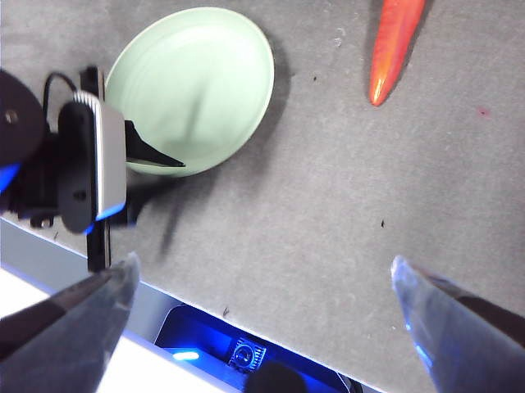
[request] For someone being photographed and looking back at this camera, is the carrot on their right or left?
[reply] left
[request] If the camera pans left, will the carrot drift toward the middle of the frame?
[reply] no
